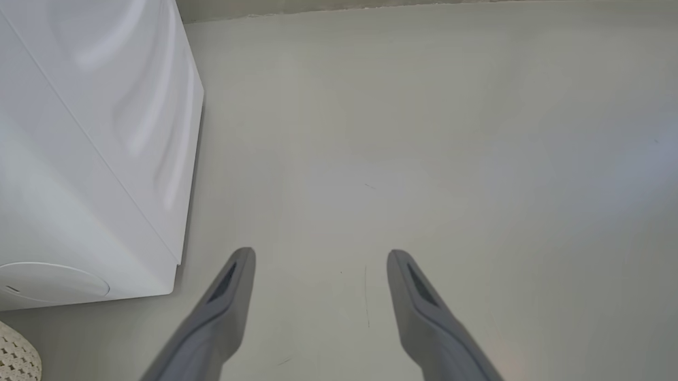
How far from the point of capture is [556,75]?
2.283 ft

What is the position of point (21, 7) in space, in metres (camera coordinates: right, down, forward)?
(-0.192, -0.112, 0.182)

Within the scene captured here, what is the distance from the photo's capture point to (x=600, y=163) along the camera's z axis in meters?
0.545

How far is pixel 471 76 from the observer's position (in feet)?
2.267

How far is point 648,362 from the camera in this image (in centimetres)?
36.2

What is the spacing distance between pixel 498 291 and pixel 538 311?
4.6 cm

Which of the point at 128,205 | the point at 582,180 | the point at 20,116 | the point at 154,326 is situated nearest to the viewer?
the point at 20,116

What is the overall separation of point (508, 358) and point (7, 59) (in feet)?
1.585

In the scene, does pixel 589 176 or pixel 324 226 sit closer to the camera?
pixel 324 226

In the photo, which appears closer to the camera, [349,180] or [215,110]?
[349,180]

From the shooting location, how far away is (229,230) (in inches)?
17.62

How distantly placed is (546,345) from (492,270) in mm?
95

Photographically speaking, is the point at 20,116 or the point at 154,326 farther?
the point at 154,326

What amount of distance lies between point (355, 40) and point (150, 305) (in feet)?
2.236

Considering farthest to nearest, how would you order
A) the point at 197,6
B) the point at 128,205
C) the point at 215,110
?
the point at 197,6, the point at 215,110, the point at 128,205

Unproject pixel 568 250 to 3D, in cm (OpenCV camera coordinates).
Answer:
(29.2, 7.6, 44.7)

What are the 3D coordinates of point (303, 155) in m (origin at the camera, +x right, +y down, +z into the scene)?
(-0.057, -0.057, 0.544)

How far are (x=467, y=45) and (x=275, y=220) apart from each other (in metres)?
0.599

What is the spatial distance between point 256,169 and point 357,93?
25.7cm

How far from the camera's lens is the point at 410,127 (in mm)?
589

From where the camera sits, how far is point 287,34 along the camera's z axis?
0.802 meters

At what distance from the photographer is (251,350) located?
1.157 feet

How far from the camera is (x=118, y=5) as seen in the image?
0.308m
